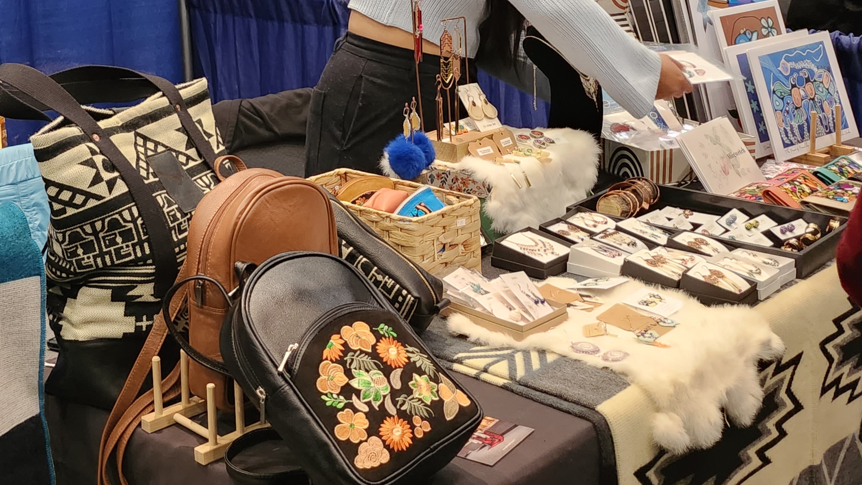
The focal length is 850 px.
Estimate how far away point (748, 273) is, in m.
1.308
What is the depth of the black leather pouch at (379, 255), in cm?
111.4
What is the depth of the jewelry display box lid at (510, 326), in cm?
118.9
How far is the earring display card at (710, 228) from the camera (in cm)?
155.6
